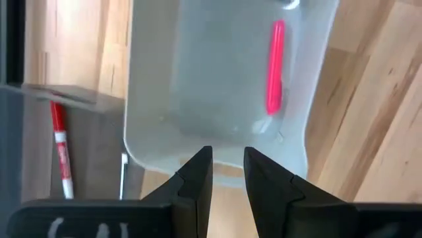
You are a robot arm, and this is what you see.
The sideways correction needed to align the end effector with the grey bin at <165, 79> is 6 centimetres to the left.
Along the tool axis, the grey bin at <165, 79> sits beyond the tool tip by 12 centimetres.
